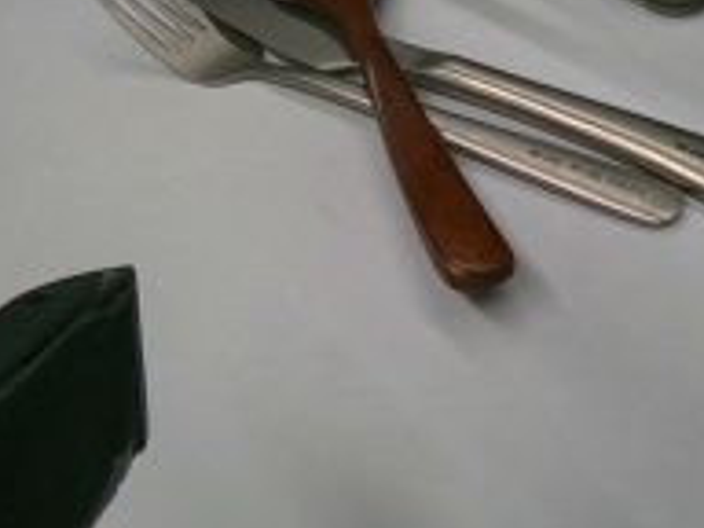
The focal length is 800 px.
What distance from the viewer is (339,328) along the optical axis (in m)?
0.172

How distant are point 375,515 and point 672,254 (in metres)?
0.080

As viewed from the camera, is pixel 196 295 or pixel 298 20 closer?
pixel 196 295

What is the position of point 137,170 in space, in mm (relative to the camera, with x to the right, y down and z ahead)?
(-57, -25, 222)

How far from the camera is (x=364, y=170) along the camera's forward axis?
20.0cm

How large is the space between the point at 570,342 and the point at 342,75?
0.105m

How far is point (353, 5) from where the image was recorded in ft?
0.749

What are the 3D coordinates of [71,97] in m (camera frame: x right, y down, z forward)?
(-0.085, -0.051, 0.253)

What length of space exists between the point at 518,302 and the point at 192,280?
7.7 cm

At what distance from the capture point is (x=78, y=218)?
215 mm

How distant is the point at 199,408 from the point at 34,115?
12.8 centimetres

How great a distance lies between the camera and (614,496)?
0.134 m

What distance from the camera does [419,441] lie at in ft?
0.492

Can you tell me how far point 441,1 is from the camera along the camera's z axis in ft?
0.790

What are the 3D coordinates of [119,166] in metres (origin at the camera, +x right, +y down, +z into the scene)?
(-0.063, -0.027, 0.225)

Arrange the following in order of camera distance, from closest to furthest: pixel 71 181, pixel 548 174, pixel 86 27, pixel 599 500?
pixel 599 500 < pixel 548 174 < pixel 71 181 < pixel 86 27

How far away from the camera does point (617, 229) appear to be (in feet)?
0.556

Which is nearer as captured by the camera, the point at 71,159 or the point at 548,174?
the point at 548,174

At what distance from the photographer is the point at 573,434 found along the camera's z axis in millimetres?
143

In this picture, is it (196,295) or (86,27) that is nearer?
(196,295)

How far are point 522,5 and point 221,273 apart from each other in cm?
11.9

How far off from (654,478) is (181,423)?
92 mm

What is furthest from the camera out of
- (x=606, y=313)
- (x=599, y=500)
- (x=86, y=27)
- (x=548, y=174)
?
(x=86, y=27)
